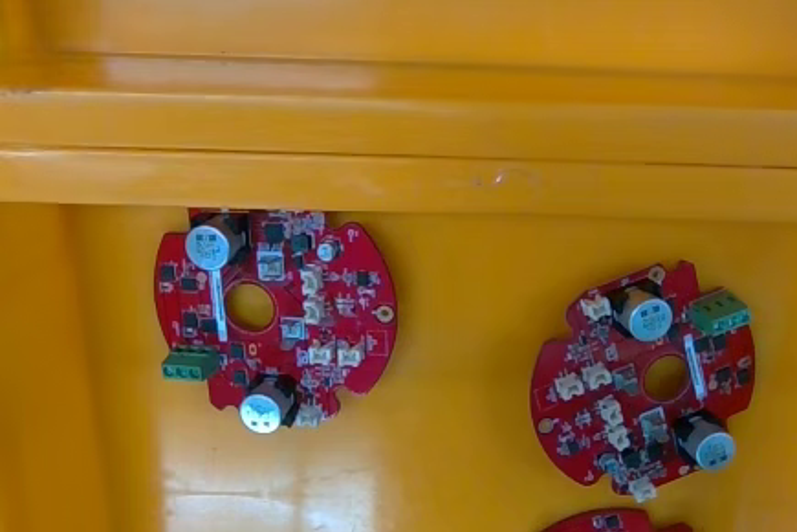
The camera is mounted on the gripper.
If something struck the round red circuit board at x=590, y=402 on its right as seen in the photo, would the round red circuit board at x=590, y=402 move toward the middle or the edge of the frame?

The middle.

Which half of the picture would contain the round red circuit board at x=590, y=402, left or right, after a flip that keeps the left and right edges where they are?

Right.

